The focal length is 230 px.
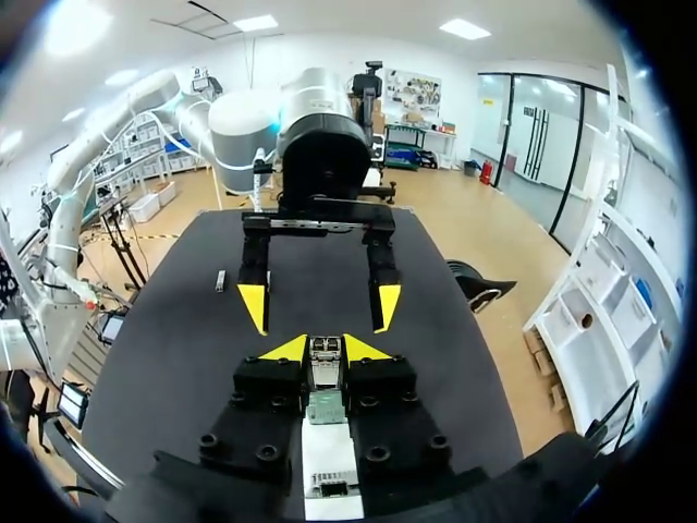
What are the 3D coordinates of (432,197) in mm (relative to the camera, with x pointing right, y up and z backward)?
(1249, 726, -2690)

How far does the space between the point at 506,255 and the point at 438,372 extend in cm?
210.9

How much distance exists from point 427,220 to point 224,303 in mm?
2216

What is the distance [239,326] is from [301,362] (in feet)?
0.98

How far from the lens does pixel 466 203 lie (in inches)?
103.55

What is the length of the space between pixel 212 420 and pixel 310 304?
248 mm

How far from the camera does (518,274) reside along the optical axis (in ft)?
5.09

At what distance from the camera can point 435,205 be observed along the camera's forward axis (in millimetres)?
2507

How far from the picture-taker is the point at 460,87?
3.04 meters

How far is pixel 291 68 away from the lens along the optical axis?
110.61 inches

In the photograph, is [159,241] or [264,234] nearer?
[264,234]

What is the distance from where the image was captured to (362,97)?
6.103 ft

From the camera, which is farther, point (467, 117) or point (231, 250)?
point (467, 117)

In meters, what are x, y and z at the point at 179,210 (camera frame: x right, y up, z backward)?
(-1.993, 0.562, -2.426)

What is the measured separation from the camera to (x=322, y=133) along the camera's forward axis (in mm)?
140

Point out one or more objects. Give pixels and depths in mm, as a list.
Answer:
- optical module [325,351]: 116 mm

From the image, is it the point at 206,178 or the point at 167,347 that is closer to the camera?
the point at 167,347

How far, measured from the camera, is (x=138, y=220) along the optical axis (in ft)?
7.28
